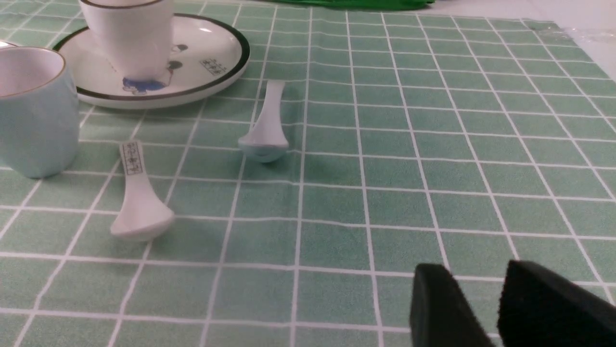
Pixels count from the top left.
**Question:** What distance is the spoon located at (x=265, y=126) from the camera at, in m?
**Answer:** 0.372 m

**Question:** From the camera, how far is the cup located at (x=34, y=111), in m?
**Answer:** 0.284 m

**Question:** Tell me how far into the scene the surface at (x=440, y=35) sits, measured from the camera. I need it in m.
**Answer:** 0.555 m

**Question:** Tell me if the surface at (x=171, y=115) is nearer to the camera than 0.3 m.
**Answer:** nope

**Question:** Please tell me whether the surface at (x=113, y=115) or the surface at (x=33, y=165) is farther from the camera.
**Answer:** the surface at (x=113, y=115)

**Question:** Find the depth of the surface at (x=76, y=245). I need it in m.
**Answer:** 0.285 m

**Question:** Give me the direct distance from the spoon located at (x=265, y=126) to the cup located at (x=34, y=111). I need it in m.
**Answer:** 0.165 m

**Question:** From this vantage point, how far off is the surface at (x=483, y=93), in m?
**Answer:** 0.454 m

